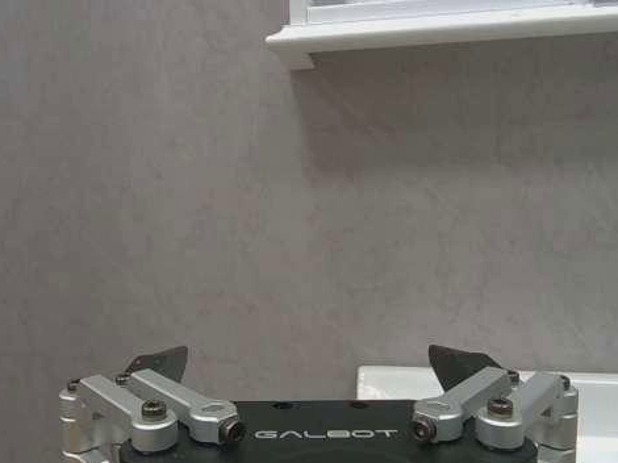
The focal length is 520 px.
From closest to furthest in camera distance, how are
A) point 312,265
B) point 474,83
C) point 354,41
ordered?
point 354,41
point 474,83
point 312,265

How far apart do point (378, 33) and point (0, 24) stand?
1.674ft

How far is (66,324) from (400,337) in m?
0.455

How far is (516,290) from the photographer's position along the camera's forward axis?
24.10 inches

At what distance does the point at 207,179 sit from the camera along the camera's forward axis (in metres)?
0.647

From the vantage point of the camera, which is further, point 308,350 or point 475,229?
point 308,350

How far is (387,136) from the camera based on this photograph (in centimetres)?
60.9

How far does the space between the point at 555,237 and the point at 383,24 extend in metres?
0.312

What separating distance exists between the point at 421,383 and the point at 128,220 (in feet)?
1.383

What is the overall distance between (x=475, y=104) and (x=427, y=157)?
77mm

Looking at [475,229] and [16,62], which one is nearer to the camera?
[475,229]

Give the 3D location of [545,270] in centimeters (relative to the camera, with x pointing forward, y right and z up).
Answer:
(60.5, 27.1, -4.5)

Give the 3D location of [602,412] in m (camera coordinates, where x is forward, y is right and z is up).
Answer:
(0.588, 0.329, -0.203)

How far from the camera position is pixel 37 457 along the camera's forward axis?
28.92 inches

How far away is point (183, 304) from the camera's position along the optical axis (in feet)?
2.210

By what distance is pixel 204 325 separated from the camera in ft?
2.210

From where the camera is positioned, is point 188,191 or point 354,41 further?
point 188,191

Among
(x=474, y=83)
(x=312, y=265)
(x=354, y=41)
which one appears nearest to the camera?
(x=354, y=41)

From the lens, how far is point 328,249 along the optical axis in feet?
2.089

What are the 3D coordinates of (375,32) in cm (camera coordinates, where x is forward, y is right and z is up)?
(47.9, 6.1, 18.3)

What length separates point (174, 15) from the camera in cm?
62.7

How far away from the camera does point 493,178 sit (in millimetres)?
599

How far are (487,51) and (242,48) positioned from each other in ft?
0.922
